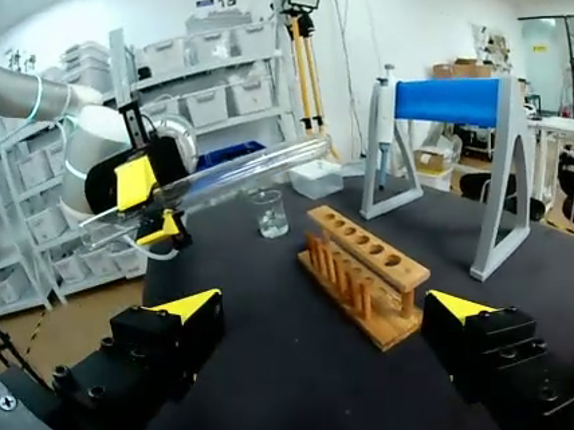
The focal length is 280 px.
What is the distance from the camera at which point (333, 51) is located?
2423mm

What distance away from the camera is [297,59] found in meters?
1.71

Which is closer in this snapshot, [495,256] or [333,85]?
[495,256]

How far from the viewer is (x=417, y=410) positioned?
0.20 meters

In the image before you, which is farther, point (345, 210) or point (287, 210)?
point (287, 210)

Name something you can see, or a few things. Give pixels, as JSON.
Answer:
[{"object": "small beaker", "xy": [268, 213]}]

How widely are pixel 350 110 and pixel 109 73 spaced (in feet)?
7.53

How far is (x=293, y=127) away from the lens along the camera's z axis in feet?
7.95

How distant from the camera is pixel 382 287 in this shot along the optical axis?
0.36 m

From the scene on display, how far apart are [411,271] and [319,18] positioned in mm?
2801

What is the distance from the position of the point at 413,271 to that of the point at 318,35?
107.15 inches

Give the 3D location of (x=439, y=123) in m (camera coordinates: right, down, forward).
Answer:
(1.847, -1.111, 2.976)

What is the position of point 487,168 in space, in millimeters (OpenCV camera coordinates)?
(2184, -490, 2508)

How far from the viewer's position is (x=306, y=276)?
44.6 centimetres

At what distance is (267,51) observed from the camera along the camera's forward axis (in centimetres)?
175.6

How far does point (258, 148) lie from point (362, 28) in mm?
1739

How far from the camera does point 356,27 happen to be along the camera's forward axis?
94.55 inches

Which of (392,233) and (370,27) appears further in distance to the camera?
(370,27)
